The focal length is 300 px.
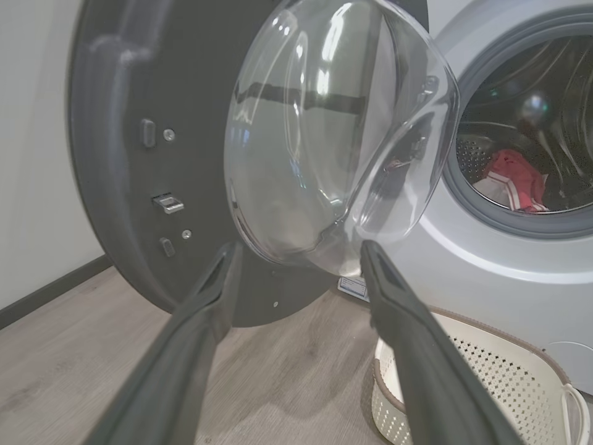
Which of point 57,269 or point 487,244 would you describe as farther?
point 57,269

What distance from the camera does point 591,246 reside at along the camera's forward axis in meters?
0.456

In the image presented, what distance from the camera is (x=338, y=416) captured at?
0.561m

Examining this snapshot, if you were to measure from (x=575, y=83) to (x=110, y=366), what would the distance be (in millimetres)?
1197

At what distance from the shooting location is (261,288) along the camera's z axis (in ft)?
1.128

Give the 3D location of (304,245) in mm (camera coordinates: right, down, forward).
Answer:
(7, 21, 280)

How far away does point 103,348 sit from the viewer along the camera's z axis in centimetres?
73.3

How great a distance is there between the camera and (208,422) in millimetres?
553

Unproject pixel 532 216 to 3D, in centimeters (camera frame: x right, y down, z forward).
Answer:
(41.3, -1.1, 50.5)

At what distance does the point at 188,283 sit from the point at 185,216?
0.217 ft

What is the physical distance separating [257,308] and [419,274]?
420mm

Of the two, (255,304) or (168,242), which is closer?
(168,242)

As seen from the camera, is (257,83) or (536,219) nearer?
(257,83)

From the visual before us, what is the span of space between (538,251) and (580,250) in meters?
0.060

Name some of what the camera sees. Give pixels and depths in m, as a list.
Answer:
- cream basket (534, 382): 0.505 m
- dark skirting board (9, 315): 0.816 m

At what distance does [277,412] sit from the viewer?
571 millimetres

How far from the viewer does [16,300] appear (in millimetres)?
831

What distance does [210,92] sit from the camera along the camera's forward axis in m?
0.212
